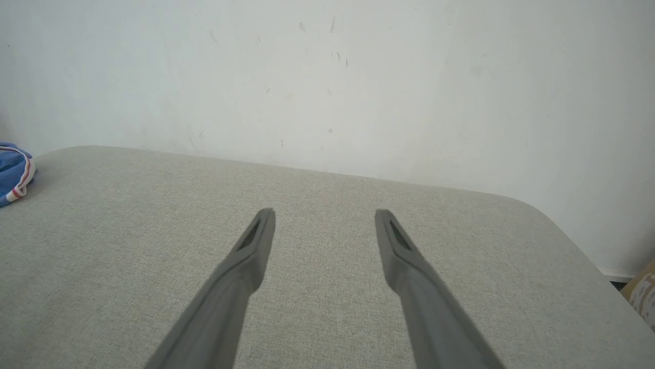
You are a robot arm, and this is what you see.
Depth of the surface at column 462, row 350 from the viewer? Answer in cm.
Close to 5.2 cm.
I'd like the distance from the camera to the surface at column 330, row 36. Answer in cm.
About 51.5 cm.
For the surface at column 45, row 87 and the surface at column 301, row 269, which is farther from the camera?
The surface at column 45, row 87 is more distant.
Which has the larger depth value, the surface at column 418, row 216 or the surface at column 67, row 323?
Looks like the surface at column 418, row 216.
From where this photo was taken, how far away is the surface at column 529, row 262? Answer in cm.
Looks like 32.8 cm.
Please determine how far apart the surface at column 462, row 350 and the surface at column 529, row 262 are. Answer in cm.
Best guess: 37.4 cm.
